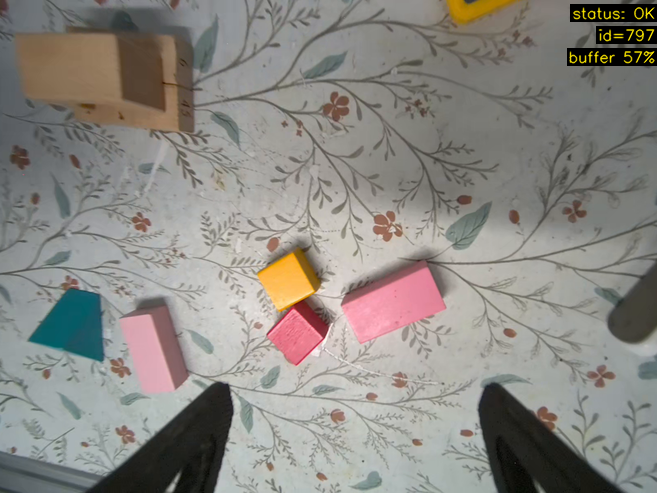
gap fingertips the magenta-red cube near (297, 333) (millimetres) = 100
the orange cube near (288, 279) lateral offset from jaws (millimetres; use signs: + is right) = -42
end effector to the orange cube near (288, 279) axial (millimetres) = 89
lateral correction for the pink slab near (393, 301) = right
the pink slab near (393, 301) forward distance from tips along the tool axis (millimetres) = 76
